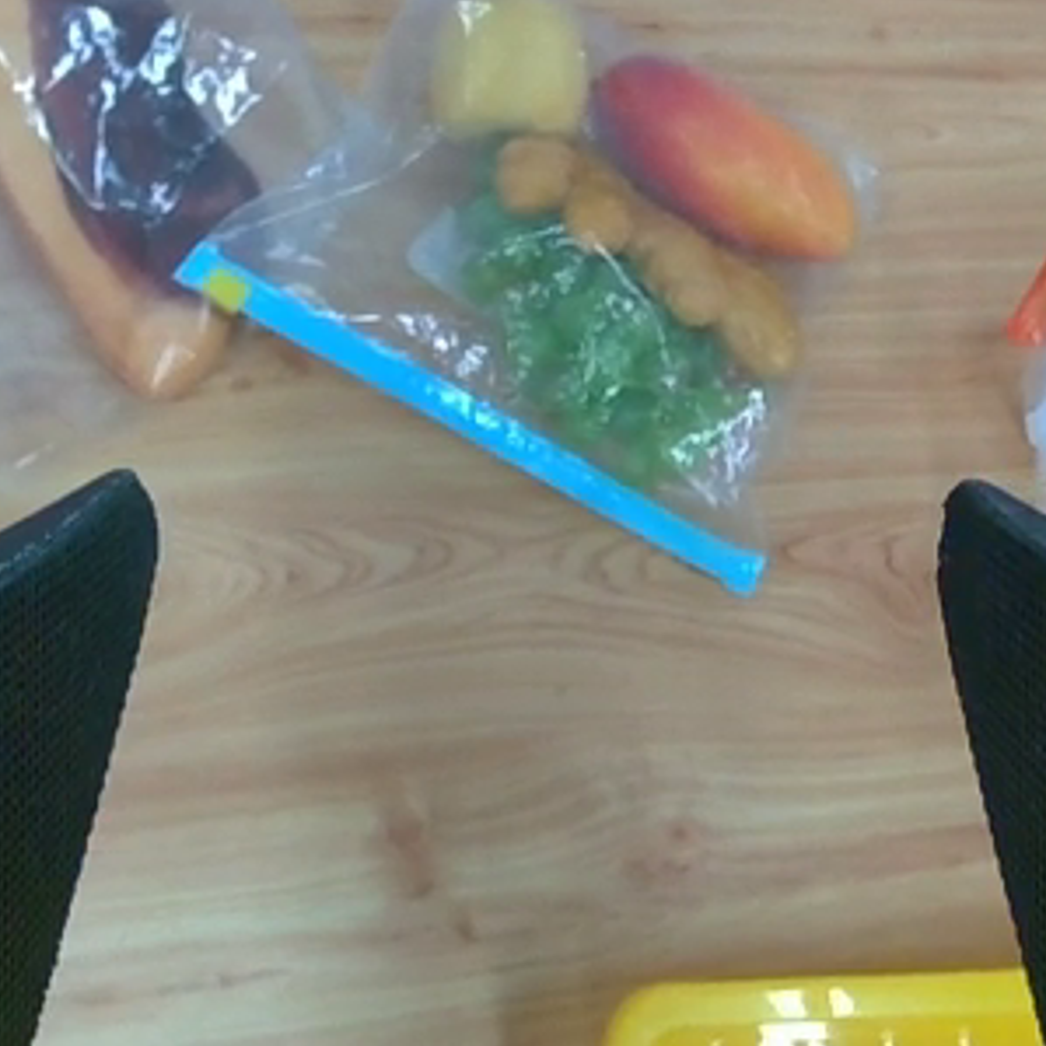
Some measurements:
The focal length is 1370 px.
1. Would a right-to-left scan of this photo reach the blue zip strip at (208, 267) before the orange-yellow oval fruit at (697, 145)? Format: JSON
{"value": "no"}
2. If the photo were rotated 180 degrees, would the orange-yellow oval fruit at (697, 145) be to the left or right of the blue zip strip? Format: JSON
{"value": "left"}
